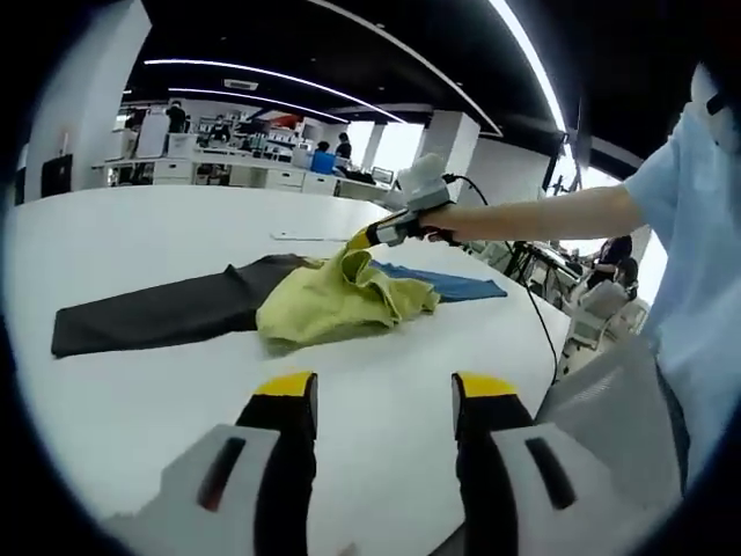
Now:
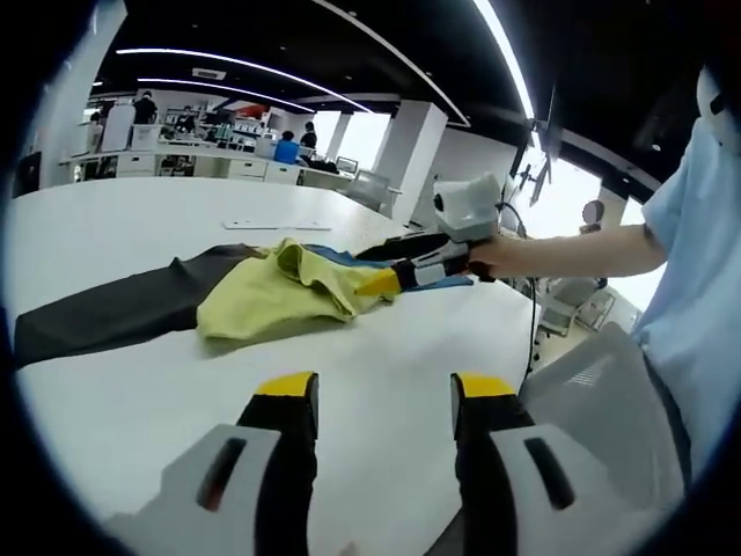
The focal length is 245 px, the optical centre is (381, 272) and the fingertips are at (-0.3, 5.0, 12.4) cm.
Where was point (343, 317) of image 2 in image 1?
[391, 324]
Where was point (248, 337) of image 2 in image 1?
[306, 340]
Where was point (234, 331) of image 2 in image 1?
[294, 334]
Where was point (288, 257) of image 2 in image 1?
[351, 264]
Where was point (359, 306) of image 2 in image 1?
[404, 314]
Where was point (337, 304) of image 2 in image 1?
[389, 311]
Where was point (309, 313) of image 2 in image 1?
[361, 319]
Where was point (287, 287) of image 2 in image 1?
[343, 295]
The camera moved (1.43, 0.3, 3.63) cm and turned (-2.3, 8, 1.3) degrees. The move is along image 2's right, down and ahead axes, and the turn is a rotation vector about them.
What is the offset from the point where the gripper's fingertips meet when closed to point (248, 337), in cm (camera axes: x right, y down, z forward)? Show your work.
In image 1: (306, 340)
Lens distortion: too large to triangulate
Depth by eye ≈ 21.4 cm
Right of the camera ≈ -13.4 cm
Down from the camera ≈ 6.6 cm
From the fingertips = (right, down, depth) - fingertips = (-13.4, 6.6, 21.4) - (-0.3, 5.0, 12.4) = (-13.1, 1.6, 9.0) cm
Between the fingers? no
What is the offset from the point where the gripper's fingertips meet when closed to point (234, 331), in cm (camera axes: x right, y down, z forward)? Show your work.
In image 1: (294, 334)
Lens distortion: too large to triangulate
Depth by eye ≈ 21.0 cm
Right of the camera ≈ -14.9 cm
Down from the camera ≈ 6.0 cm
From the fingertips = (right, down, depth) - fingertips = (-14.9, 6.0, 21.0) - (-0.3, 5.0, 12.4) = (-14.6, 1.0, 8.6) cm
Between the fingers? no
